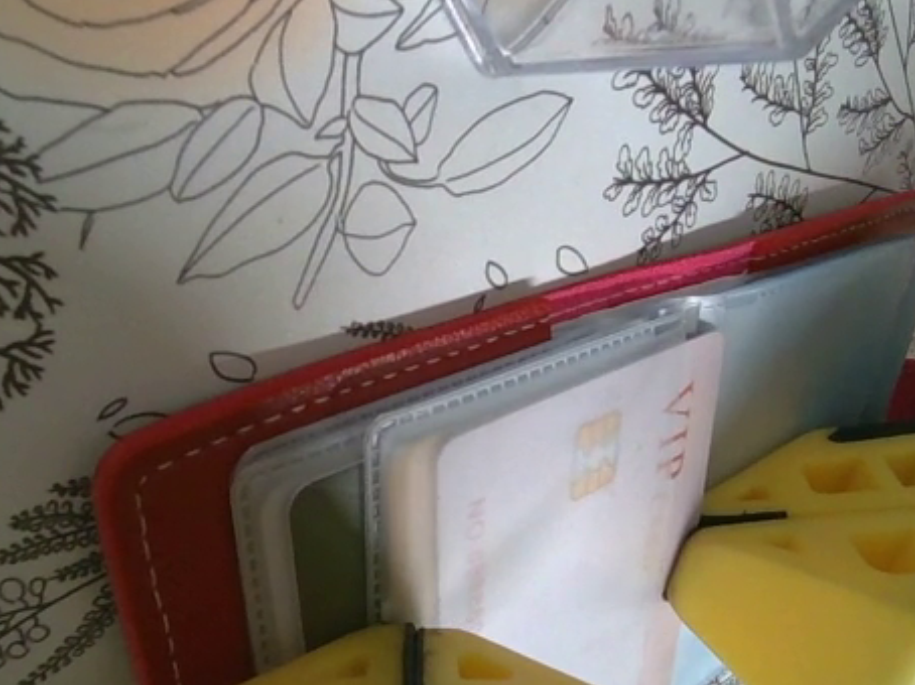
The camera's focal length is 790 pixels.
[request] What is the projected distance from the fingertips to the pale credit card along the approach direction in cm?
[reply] 1.7 centimetres
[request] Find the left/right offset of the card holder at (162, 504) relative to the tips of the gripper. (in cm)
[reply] Left: 2.4 centimetres
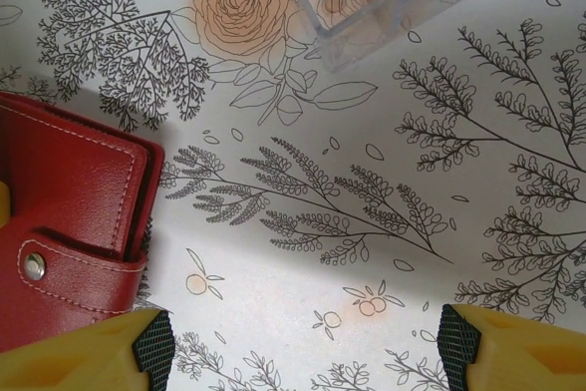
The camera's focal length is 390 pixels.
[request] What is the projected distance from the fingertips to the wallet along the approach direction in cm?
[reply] 4.2 centimetres
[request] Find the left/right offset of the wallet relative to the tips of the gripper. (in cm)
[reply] Left: 8.6 centimetres
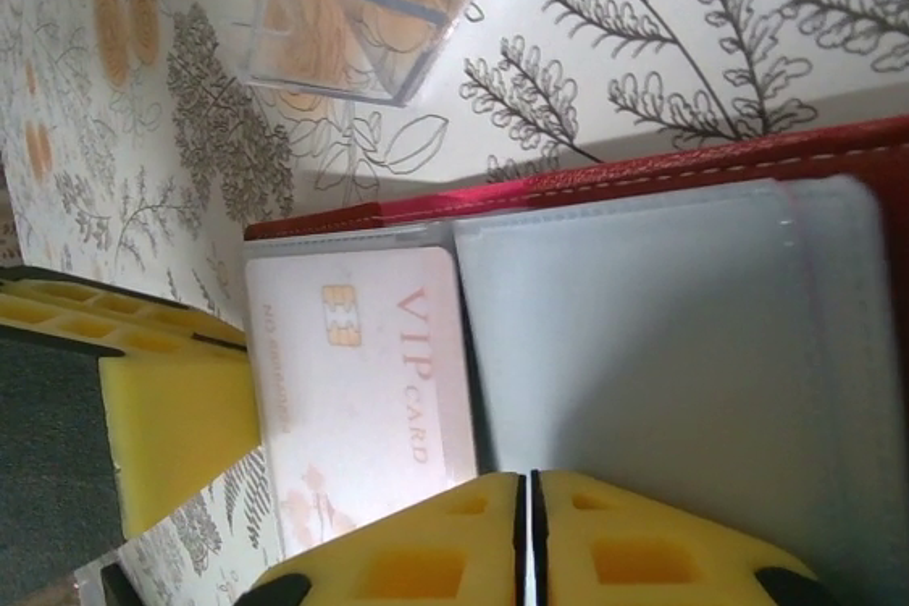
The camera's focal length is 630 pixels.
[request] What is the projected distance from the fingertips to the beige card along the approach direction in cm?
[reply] 3.0 centimetres
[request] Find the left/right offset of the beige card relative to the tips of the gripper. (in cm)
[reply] Left: 3.1 centimetres
